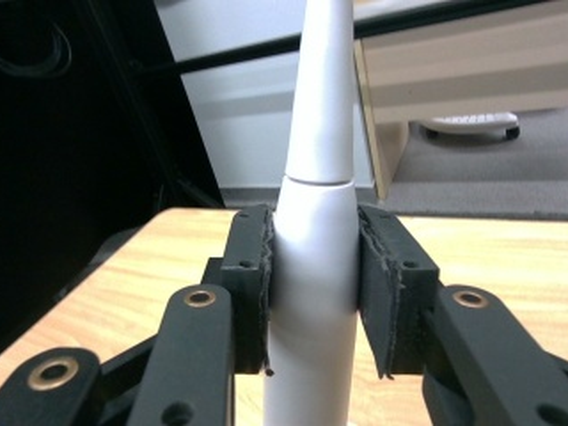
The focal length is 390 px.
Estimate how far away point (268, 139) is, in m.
1.525
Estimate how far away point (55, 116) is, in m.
1.211
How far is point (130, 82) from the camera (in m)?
1.284
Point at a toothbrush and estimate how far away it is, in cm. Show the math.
Position in the image: (316, 261)
Edges: (278, 211), (356, 215)
Apparent size = √((356 − 278)² + (215 − 211)²) = 78 px
True size ≈ 1.9 cm
Depth = focal length × true size / apparent size = 390 × 1.9 / 78 = 9.5 cm
